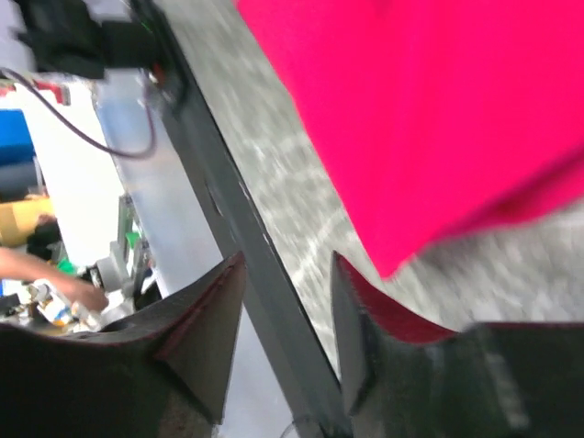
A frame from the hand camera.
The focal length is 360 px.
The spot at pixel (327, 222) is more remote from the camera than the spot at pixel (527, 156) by 14.7 cm.
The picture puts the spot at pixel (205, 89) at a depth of 40.2 cm.
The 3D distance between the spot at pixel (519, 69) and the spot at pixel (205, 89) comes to 33.8 cm.
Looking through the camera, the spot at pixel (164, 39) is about 45.4 cm away.
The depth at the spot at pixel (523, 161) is 13.7 cm.
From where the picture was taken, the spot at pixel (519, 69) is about 13.2 cm away.
